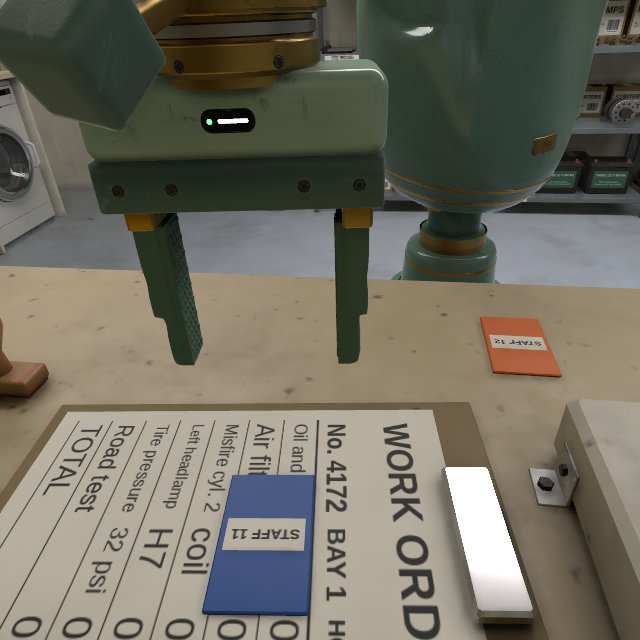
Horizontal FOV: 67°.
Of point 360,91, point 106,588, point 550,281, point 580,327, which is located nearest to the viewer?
point 360,91

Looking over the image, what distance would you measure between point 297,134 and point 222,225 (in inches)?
118.90

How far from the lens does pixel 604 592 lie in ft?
0.792

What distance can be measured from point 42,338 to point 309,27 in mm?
422

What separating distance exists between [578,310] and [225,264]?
2275mm

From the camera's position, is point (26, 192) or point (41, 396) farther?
point (26, 192)

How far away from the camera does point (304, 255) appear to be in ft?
8.721

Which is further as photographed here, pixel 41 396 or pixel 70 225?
pixel 70 225

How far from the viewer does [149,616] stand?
9.61 inches

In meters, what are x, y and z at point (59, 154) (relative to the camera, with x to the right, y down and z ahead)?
(-2.022, -1.284, 3.741)

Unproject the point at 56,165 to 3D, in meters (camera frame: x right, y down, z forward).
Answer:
(-2.074, -1.216, 3.794)

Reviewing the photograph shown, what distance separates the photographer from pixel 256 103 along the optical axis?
16.5 cm

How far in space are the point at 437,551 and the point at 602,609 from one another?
0.272 feet

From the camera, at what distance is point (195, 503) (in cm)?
29.9

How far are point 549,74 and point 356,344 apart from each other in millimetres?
641

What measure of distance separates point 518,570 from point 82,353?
1.281 ft

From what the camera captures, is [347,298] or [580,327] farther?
[580,327]

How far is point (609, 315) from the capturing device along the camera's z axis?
467 mm

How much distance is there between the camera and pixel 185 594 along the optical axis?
0.253 meters

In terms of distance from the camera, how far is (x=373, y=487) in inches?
11.99

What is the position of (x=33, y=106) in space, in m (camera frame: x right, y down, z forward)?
(-2.119, -1.579, 3.565)

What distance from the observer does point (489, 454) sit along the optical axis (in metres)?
0.329

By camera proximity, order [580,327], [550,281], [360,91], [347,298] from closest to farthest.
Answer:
1. [360,91]
2. [347,298]
3. [580,327]
4. [550,281]
